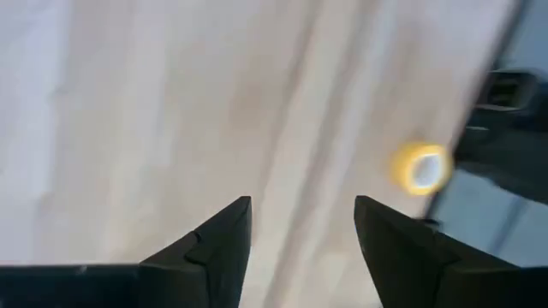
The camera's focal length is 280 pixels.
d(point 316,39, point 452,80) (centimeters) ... 18.0
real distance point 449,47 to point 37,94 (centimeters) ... 40.4
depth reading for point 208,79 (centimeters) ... 25.0
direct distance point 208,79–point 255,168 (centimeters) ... 9.9
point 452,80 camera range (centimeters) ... 32.4
